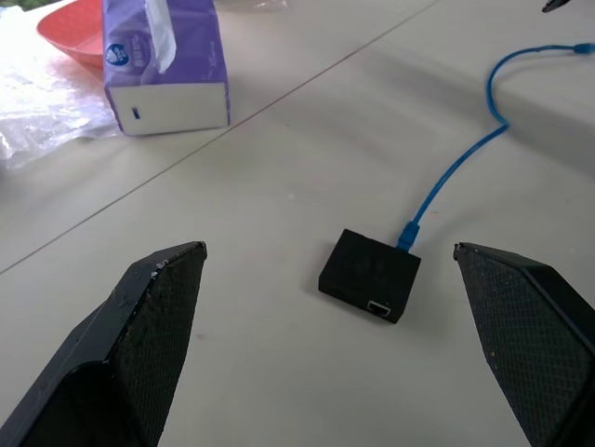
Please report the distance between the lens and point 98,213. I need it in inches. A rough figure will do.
About 11in.

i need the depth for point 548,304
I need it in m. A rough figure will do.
About 0.07m.

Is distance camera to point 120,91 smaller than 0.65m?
Yes.

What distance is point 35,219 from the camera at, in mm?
About 264mm.

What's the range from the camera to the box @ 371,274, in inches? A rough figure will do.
About 9in.

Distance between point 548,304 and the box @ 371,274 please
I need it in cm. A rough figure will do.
About 17cm.

